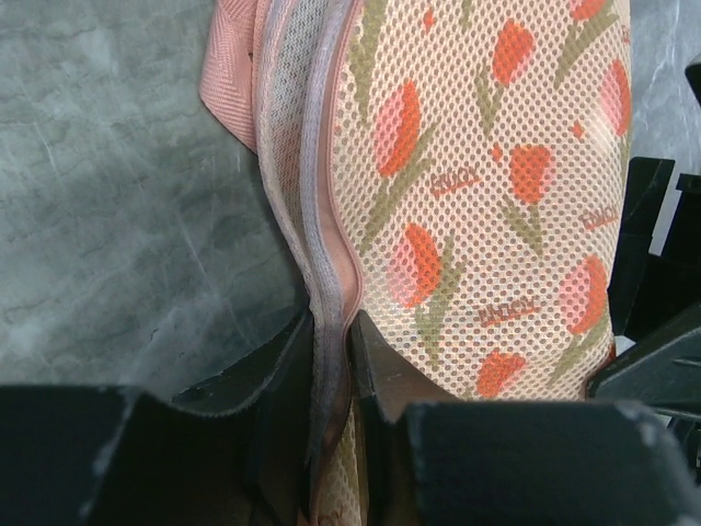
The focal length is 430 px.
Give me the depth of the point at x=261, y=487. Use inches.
approximately 2.5in
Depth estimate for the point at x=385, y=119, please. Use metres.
approximately 0.140m
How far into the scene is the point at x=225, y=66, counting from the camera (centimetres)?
approximately 12.9cm
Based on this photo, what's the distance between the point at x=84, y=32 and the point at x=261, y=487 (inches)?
approximately 4.6in
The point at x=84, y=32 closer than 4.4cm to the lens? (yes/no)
no
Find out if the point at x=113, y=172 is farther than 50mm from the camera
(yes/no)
yes
